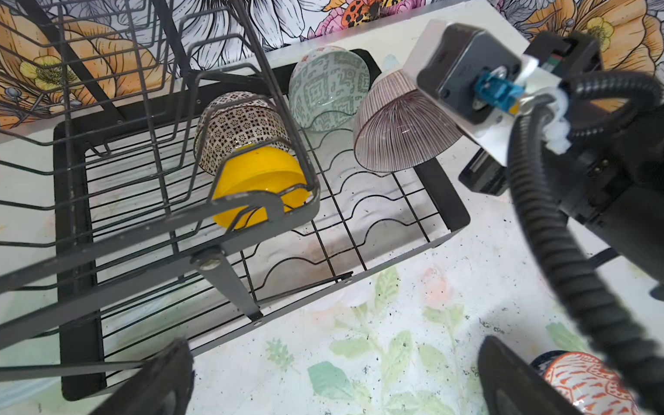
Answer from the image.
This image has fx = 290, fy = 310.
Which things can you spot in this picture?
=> I can see a black wire dish rack, several bowls, part of a robot arm with a ribbed black cable, and surfaces with floral patterns.
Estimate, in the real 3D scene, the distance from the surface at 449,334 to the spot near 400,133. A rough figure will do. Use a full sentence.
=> Measured point to point, the surface at 449,334 and the spot near 400,133 are 230 millimeters apart.
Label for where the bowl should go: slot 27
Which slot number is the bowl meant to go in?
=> The bowl should go in slot 27.
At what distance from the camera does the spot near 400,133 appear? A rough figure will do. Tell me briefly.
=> The depth of the spot near 400,133 is 307 millimeters.
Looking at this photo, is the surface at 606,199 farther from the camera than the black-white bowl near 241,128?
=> no
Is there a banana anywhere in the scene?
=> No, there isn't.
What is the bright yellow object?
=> It is a yellow bowl.
